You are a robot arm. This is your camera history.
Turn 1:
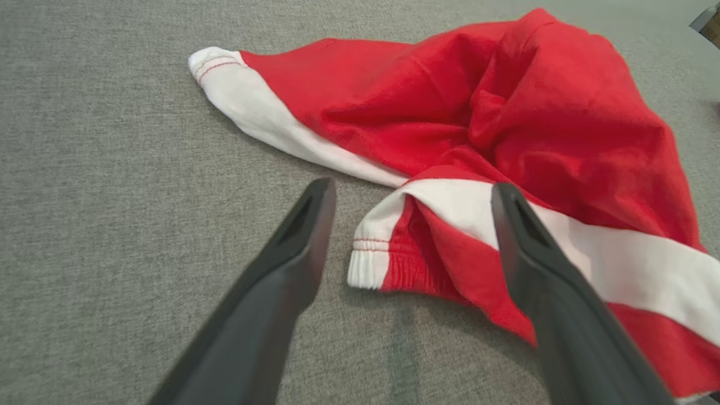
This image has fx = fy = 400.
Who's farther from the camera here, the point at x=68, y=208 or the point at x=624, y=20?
The point at x=624, y=20.
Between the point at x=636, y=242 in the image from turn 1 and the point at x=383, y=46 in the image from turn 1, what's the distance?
6.5 in.
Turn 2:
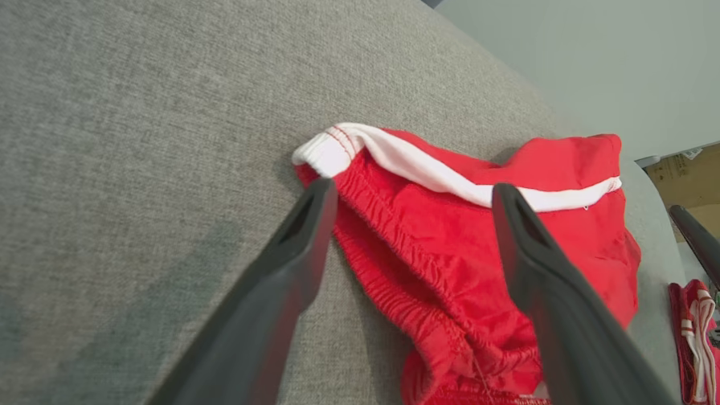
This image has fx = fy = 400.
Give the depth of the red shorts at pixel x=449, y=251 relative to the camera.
6.8 in.
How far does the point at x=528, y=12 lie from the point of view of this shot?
22.6 in.
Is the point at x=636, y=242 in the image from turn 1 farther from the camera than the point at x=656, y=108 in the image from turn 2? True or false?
False.
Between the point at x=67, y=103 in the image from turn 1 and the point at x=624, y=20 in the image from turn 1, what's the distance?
18.7 in.
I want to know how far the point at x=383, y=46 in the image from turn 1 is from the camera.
8.8 in.
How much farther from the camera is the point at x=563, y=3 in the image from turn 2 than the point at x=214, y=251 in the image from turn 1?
15.4 in.
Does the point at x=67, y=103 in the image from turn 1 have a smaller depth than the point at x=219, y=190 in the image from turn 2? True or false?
False.
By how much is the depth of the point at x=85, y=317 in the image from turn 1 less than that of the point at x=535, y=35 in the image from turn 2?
19.0 in.
